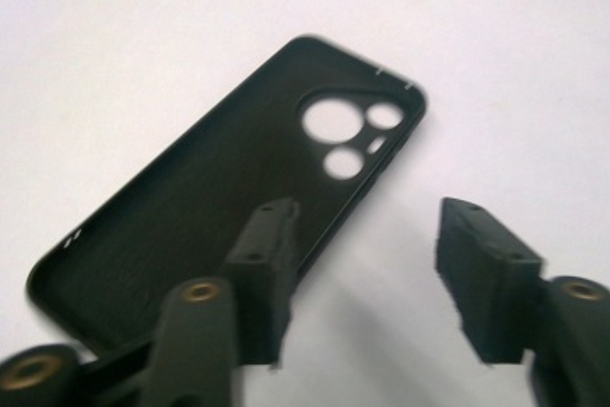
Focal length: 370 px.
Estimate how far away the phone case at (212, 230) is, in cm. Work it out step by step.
Physical span ≈ 17.6 cm
Edge pixels: (83, 343), (391, 75)
Span in the image = √((391 − 83)² + (343 − 75)²) = 408 px
Distance from the camera = focal length × physical span ÷ span in the image = 370 × 17.6 ÷ 408 = 16.0 cm
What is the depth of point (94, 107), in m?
0.17
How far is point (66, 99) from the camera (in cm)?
17.7
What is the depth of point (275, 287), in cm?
7.2
